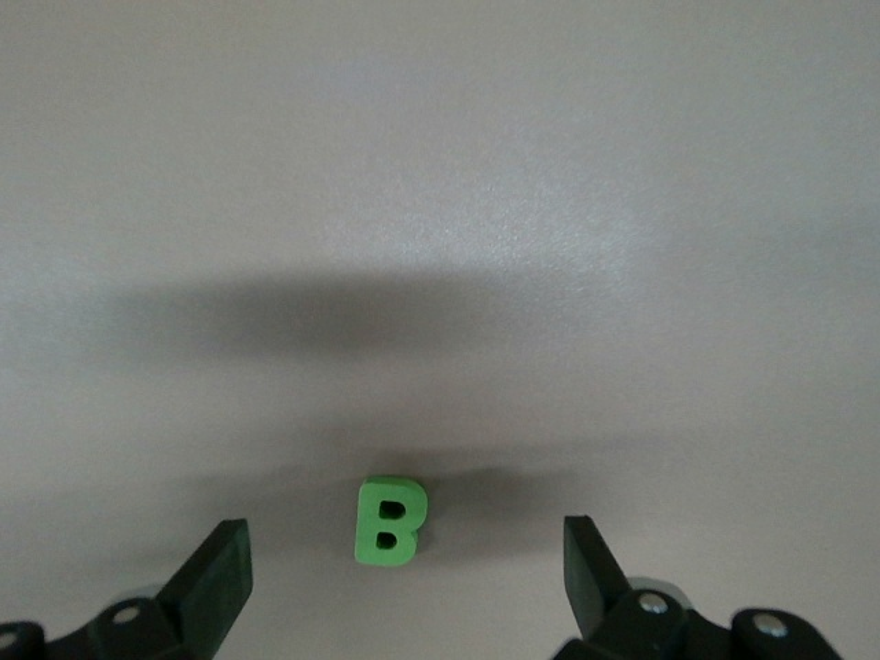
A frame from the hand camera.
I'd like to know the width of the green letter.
2.3 cm

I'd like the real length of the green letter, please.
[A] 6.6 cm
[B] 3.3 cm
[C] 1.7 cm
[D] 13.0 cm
B

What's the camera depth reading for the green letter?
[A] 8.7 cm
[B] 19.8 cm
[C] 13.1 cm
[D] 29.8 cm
B

